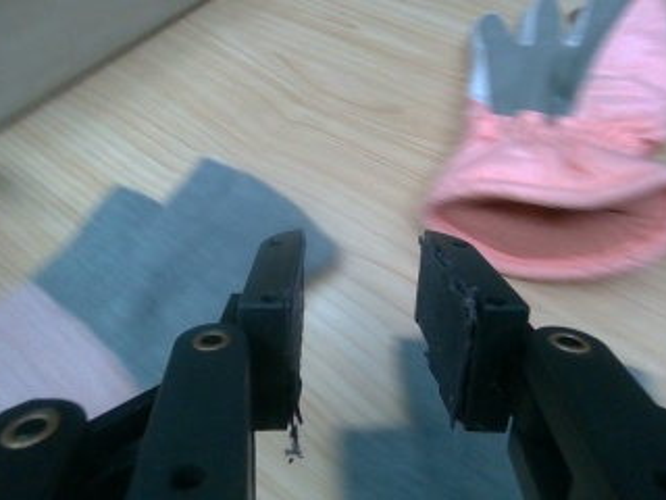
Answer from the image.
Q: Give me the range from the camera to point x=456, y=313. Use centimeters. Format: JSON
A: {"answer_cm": 8.2}
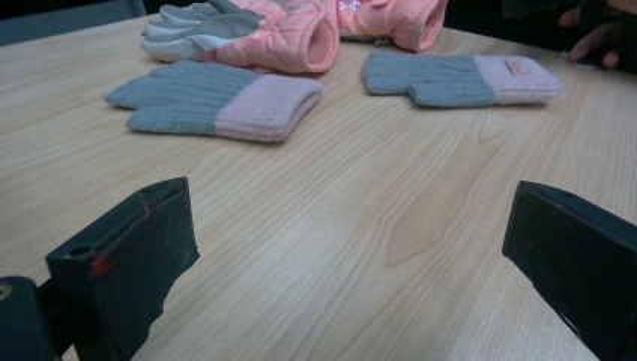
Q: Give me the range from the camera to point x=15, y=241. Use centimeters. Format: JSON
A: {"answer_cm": 15.5}
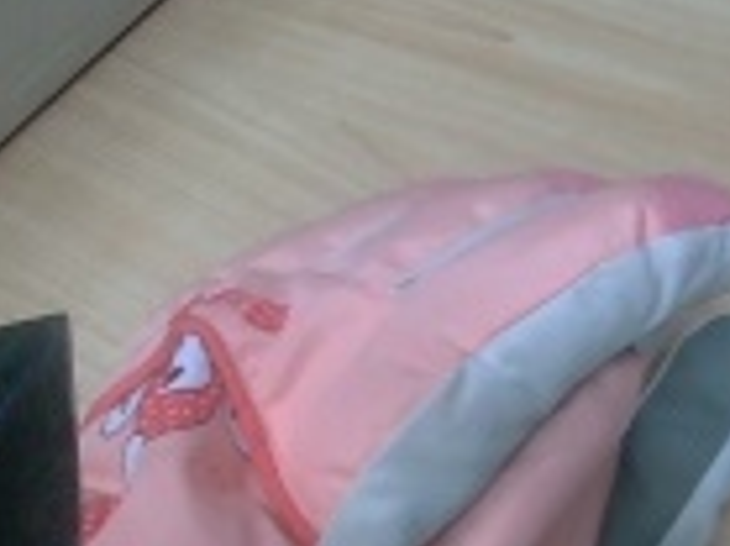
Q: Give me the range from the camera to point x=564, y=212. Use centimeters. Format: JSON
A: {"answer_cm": 19.2}
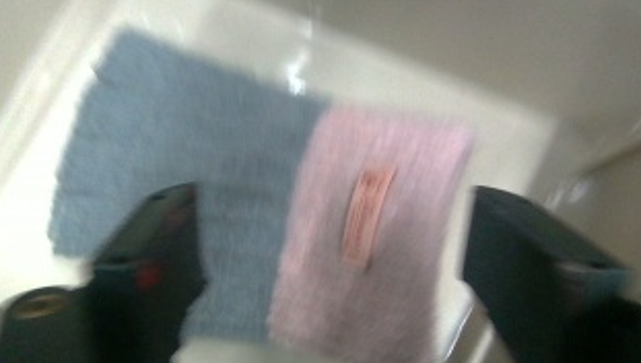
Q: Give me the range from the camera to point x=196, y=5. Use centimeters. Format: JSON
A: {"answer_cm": 20.4}
